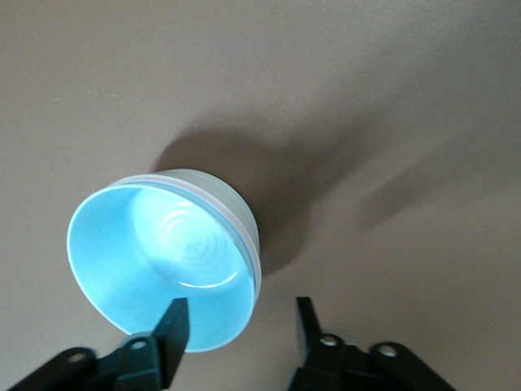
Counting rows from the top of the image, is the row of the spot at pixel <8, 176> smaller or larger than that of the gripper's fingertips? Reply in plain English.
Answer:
The row number is smaller for the spot at pixel <8, 176>.
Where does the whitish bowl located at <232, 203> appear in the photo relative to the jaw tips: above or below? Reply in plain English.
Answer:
The whitish bowl located at <232, 203> appears above the jaw tips in the photo.
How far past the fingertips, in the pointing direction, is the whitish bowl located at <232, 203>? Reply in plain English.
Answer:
I'd say 0.027 metres.
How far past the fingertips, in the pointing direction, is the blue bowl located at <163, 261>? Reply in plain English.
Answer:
I'd say 0.062 metres.
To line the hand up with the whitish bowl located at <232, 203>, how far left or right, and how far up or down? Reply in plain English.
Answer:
Needs 0.007 metres left and 0.053 metres up to point at the whitish bowl located at <232, 203>.
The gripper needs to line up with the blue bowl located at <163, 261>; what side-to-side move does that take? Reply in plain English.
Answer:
0.059 metres left.
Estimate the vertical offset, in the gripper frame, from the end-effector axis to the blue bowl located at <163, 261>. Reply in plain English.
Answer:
That's 0.007 metres up, gripper frame.
